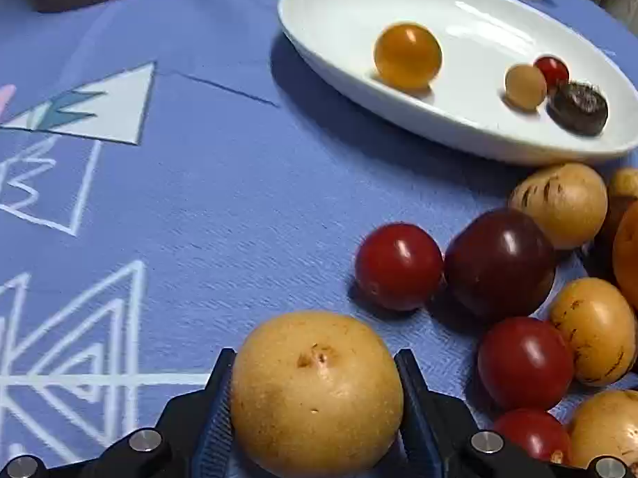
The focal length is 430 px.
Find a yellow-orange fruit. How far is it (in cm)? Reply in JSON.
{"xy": [408, 55], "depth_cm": 20.7}
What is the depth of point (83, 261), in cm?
15.4
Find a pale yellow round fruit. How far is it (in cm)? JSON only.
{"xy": [316, 405], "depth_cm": 8.8}
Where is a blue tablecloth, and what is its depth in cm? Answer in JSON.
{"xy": [177, 210], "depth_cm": 17.4}
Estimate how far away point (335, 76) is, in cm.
18.8
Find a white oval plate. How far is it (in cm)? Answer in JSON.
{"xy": [330, 8], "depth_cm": 27.8}
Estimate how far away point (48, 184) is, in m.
0.179
